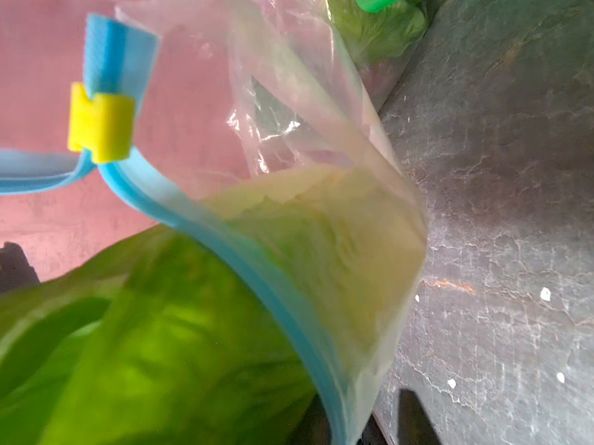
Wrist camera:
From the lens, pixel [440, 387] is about twenty-eight centimetres away.
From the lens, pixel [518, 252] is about twenty centimetres away.
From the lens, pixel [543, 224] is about nineteen centimetres away.
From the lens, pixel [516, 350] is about twenty centimetres away.
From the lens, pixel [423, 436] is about seven centimetres away.
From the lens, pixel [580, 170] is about seventeen centimetres away.
